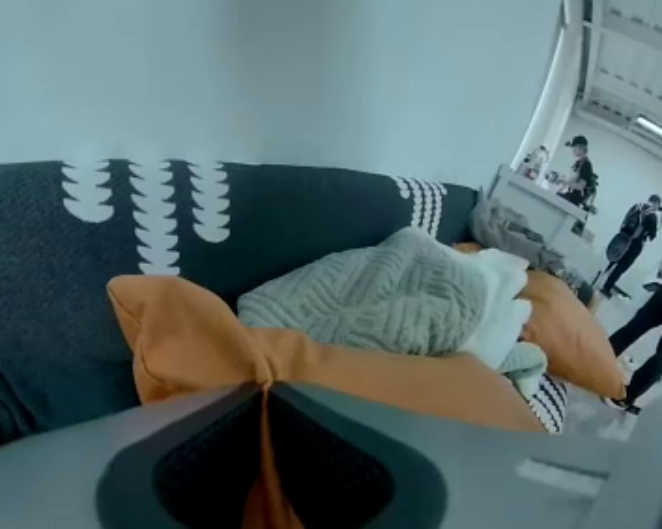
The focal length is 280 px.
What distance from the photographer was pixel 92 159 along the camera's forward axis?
8.15 inches

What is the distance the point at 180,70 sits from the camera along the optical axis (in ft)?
0.777

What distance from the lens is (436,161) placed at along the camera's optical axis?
32.45 inches

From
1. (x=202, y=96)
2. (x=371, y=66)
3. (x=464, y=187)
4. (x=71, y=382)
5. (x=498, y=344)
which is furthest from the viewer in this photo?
(x=464, y=187)

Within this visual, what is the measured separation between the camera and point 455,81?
0.670m

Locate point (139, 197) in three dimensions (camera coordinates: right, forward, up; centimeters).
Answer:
(-18.4, 22.6, 6.5)

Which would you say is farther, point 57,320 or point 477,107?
point 477,107

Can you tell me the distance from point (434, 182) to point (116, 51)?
0.826 m

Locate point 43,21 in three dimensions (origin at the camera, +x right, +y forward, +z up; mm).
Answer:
(-238, 112, 219)

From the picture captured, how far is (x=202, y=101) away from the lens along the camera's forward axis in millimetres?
276

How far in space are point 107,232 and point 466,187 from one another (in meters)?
1.141

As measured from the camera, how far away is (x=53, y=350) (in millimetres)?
186

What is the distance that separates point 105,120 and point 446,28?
0.716 meters

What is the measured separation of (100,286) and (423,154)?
2.550 feet

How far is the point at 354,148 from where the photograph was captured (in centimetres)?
52.3

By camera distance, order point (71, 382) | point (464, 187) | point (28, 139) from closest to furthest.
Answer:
point (28, 139) → point (71, 382) → point (464, 187)

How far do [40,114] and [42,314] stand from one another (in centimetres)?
19.7

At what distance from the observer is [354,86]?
44.0 centimetres

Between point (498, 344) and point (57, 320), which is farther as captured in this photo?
point (498, 344)

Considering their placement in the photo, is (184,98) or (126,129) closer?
(126,129)

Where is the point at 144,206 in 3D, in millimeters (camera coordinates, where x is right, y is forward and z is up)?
(-180, 232, 57)

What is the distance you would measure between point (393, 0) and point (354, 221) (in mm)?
409

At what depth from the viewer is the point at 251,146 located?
36.0cm
